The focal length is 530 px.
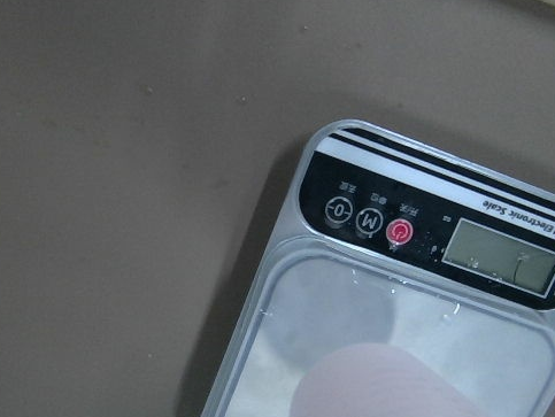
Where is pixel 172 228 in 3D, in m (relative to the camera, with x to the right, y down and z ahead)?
(-0.050, 0.009, 0.252)

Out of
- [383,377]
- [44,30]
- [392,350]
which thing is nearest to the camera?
[383,377]

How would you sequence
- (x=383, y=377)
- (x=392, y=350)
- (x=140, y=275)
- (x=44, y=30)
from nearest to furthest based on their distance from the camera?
(x=383, y=377) → (x=392, y=350) → (x=44, y=30) → (x=140, y=275)

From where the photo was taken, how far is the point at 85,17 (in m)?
0.230

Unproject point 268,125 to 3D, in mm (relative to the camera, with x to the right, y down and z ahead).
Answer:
(-4, -37, 244)

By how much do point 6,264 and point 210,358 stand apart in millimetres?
109

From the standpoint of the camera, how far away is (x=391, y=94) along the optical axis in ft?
0.807

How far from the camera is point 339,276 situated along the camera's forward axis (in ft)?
0.732

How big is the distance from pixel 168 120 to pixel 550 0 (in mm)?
173

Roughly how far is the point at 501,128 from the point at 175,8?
157 mm

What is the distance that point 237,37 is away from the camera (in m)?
0.236

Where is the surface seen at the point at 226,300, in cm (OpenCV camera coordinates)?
(-2.5, 4.6, 26.2)

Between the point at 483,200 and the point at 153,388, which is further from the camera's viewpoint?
the point at 153,388

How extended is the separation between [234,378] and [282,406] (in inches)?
0.98

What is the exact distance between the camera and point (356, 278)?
224 millimetres

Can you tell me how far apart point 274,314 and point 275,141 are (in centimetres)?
7.8

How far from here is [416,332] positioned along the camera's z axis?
23.1 centimetres

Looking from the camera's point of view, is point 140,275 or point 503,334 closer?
point 503,334

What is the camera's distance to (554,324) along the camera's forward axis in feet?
0.832

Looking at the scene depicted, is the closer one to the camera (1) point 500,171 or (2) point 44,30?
(2) point 44,30

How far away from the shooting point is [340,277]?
22.3 centimetres

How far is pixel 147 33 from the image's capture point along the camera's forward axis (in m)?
0.233

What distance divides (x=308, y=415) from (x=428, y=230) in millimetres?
106
